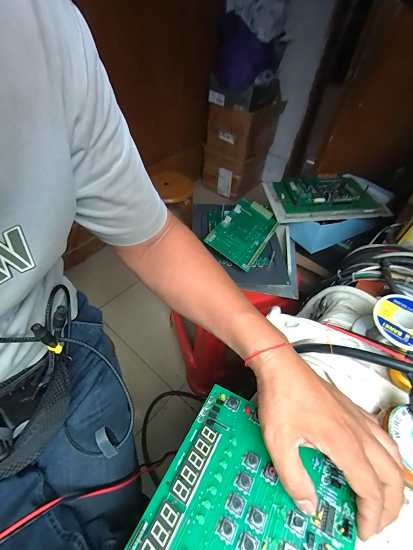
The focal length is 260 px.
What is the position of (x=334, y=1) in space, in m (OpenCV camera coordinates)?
(0.465, -0.991, 0.939)

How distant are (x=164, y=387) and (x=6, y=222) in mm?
848

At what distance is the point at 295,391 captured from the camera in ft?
0.76

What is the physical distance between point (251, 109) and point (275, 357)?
1260 mm

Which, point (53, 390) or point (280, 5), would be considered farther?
point (280, 5)

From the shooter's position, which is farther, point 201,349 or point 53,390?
point 201,349

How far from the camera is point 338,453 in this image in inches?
8.08

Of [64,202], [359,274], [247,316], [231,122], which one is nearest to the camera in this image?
[64,202]

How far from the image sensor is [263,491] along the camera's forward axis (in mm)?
233

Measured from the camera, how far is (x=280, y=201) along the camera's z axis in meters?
0.73

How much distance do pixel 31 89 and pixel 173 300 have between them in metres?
0.22

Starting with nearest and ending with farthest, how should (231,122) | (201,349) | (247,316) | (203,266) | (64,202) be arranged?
(64,202) → (247,316) → (203,266) → (201,349) → (231,122)

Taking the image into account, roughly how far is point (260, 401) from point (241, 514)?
92mm

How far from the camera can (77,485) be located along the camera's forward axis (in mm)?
324

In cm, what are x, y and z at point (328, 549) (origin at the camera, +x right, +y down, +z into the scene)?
(9.6, 21.6, 20.4)

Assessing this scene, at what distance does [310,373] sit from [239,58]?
1302 millimetres

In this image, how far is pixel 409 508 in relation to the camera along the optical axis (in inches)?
9.12

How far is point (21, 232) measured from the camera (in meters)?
0.20

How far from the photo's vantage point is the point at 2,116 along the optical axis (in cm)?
15.6

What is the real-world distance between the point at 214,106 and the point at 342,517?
5.026ft

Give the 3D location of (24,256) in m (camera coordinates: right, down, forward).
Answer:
(-0.149, -0.015, 0.212)

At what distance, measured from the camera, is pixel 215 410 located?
286 mm

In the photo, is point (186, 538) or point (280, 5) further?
point (280, 5)
